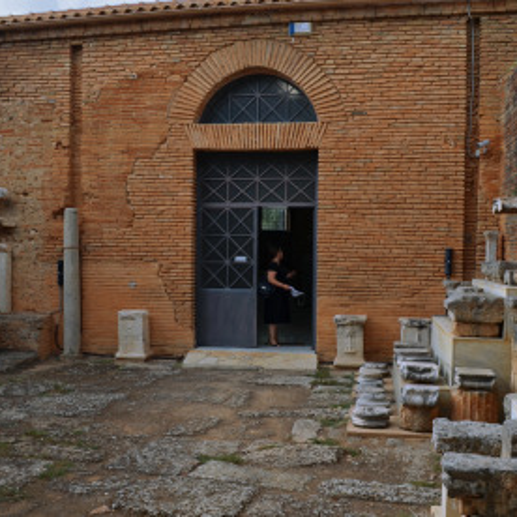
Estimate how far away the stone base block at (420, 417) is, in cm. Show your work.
Opposite edges: (398, 415), (436, 415)
True size ≈ 34.7 cm
Size in the image = 436 − 398 = 38 px
Focal length ≈ 680 px
Depth = focal length × true size ÷ size in the image = 680 × 34.7 ÷ 38 = 620.9 cm
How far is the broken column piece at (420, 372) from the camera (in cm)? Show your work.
Opposite edges: (399, 372), (440, 372)
True size ≈ 39.3 cm
Size in the image = 440 − 399 = 41 px
Depth = focal length × true size ÷ size in the image = 680 × 39.3 ÷ 41 = 651.8 cm
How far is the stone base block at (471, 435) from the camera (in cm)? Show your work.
Opposite edges: (432, 435), (501, 438)
True size ≈ 36.5 cm
Size in the image = √((501 − 432)² + (438 − 435)²) = 69 px
Depth = focal length × true size ÷ size in the image = 680 × 36.5 ÷ 69 = 359.7 cm
